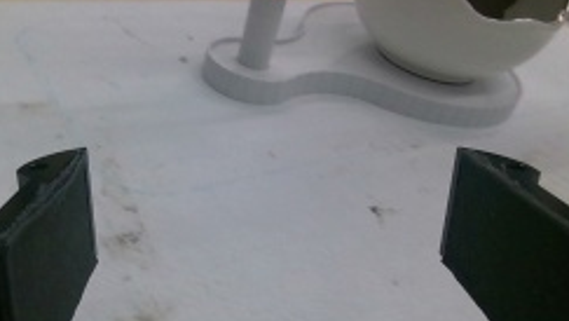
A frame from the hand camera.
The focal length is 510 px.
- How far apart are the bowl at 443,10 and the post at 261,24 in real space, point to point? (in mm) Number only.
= 108
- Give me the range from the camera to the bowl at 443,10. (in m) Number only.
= 0.312
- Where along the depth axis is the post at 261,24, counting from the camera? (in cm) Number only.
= 29.2
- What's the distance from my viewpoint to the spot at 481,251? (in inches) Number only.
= 3.9
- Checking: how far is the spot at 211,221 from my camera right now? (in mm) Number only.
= 212
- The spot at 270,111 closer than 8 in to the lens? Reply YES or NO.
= NO
